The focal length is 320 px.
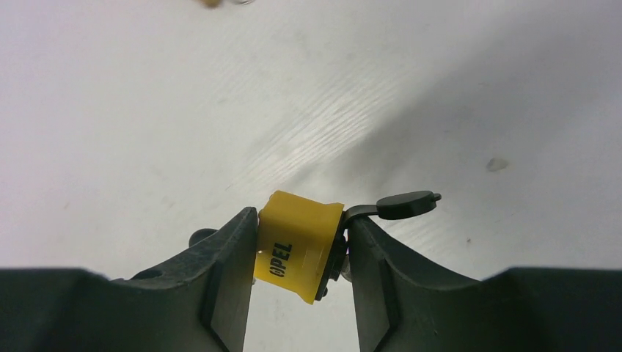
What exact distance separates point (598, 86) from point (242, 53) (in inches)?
8.39

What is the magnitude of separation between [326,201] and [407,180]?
0.059 metres

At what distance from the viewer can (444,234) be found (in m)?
0.212

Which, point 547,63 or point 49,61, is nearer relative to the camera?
point 547,63

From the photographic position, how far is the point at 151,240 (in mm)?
303

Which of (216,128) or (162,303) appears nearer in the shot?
(162,303)

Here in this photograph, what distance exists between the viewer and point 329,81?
8.33 inches

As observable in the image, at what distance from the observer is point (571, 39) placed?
16.6 cm

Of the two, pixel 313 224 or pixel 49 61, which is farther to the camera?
pixel 49 61

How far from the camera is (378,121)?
20.8 centimetres

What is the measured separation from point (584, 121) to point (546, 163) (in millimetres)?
28

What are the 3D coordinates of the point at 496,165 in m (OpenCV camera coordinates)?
(0.114, -0.006, 0.192)

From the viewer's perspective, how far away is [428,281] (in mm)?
67

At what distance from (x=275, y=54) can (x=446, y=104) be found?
11.7 cm

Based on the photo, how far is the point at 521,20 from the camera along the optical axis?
0.559 feet

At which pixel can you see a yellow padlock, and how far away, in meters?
(299, 246), 0.134 meters

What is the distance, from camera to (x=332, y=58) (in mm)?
207

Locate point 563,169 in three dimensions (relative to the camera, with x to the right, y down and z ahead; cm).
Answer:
(14.7, -0.4, 18.1)
